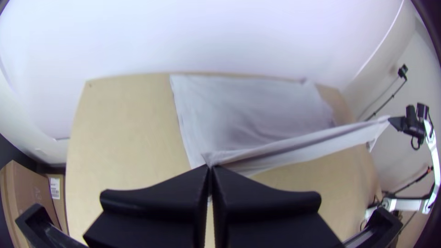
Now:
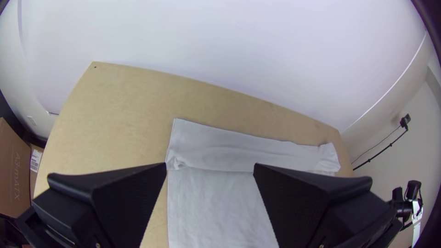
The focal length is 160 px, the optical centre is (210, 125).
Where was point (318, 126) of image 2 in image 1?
[316, 88]
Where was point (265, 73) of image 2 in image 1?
[254, 49]
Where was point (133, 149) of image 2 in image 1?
[149, 151]
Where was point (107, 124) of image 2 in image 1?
[118, 135]
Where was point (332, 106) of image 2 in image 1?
[327, 67]
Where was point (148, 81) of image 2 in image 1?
[145, 84]
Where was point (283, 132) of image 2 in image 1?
[284, 101]
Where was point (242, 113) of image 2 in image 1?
[241, 91]
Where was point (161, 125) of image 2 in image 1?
[168, 122]
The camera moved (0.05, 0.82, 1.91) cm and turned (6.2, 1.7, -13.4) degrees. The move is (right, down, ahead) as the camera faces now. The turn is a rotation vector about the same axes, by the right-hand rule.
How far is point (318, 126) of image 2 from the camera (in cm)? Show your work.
In image 1: (316, 88)
Lens distortion: too large to triangulate
Depth by eye ≈ 62.6 cm
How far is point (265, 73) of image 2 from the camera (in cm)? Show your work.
In image 1: (254, 49)
Lens distortion: too large to triangulate
Depth by eye ≈ 46.2 cm
